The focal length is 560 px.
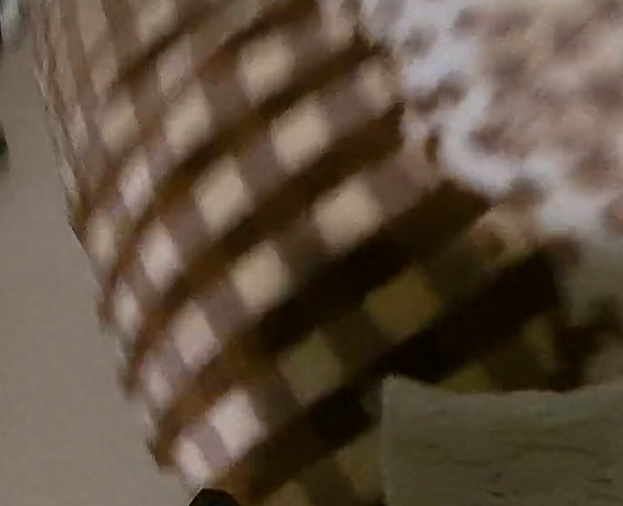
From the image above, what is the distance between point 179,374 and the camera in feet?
0.653

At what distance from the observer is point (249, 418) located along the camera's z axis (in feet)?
0.596

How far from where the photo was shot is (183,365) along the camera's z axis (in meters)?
0.197

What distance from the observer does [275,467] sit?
0.578ft

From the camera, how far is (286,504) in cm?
17.3

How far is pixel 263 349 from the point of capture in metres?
0.183

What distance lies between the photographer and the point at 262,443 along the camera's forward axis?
17.9 centimetres

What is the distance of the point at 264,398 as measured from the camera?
0.181 m

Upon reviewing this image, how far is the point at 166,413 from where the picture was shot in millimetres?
204
